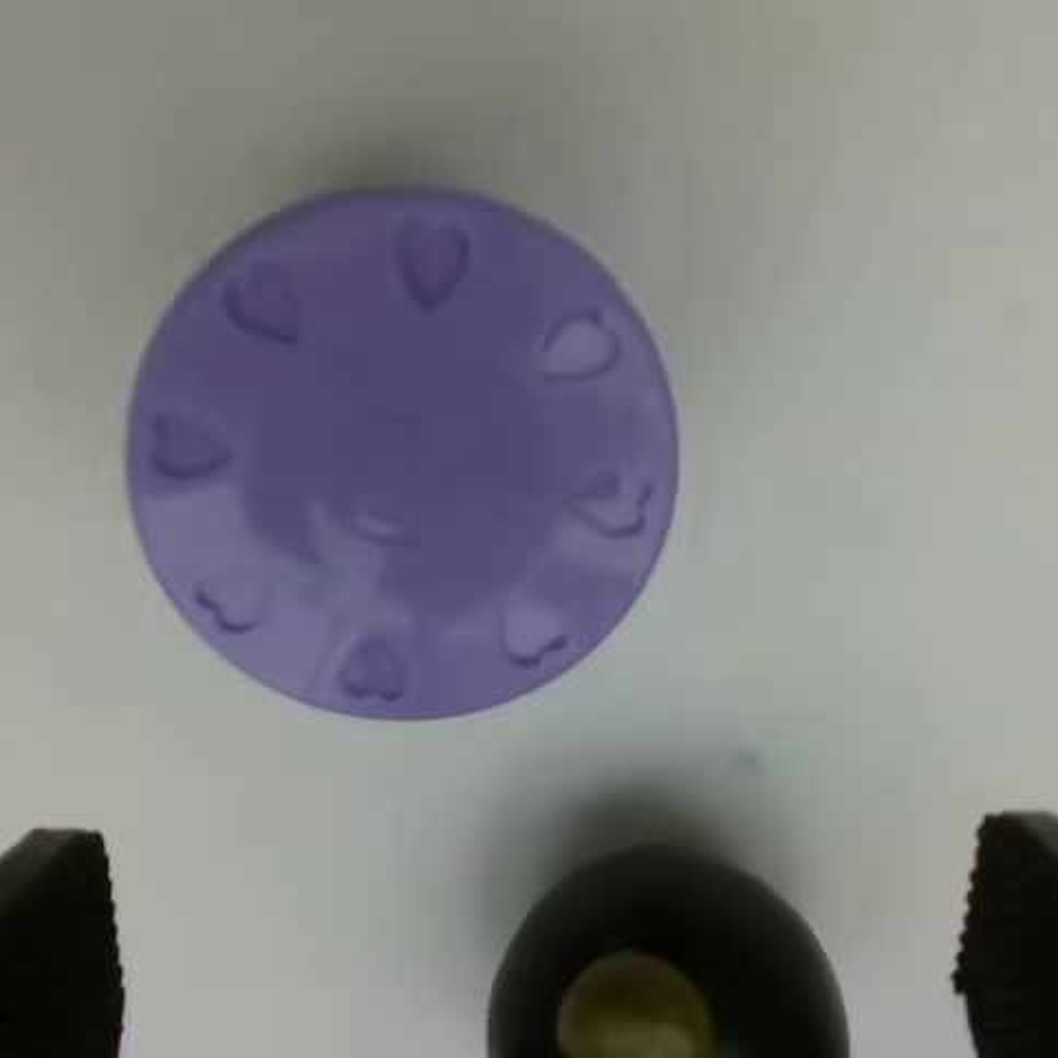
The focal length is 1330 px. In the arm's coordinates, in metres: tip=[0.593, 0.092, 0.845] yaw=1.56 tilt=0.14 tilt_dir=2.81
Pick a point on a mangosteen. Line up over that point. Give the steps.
Mangosteen: at (668, 979)
Going straight down, the gripper lands at: (506, 639)
Error right in the image ≈ 0.025 m
Error up in the image ≈ -0.057 m
Image right, in the arm's axes = (cos(yaw), sin(yaw)) = (cos(1.56), sin(1.56)) = (0.011, 1.000)
Image up, in the arm's axes = (-sin(yaw), cos(yaw)) = (-1.000, 0.011)
Move = error right × image right + error up × image up = 0.025 × (0.011, 1.000) + (-0.057) × (-1.000, 0.011) = (0.057, 0.024) m
Goal = tip + move = (0.593, 0.092) + (0.057, 0.024) = (0.650, 0.116) m
Length of the move = √(0.057² + 0.024²) = 0.062 m
Lined up before the move (within 0.02 m)? 0.062 ≥ 0.02, so no
